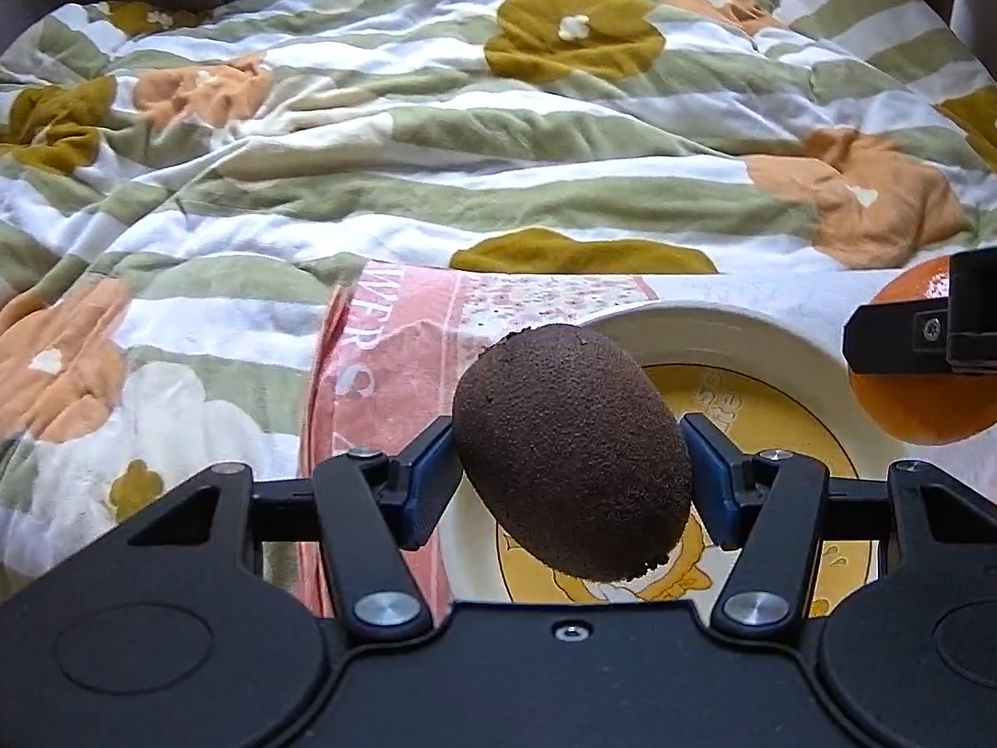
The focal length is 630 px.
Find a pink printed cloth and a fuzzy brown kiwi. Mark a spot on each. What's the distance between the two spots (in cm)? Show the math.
Pink printed cloth: pixel (402, 335), depth: about 31.6 cm
Fuzzy brown kiwi: pixel (569, 445), depth: about 12.0 cm
Gap in the image plane: about 8.8 cm
Depth gap = 31.6 - 12.0 = 19.6 cm
Distance = sqrt(gap in the image plane^2 + depth gap^2) = sqrt(8.8^2 + 19.6^2) = 21.5 cm
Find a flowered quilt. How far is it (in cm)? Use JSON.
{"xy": [178, 184], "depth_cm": 70.9}
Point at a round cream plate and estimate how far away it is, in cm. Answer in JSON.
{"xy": [741, 370], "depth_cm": 29.1}
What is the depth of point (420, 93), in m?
0.809
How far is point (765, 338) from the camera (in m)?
0.284
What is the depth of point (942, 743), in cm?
3.7
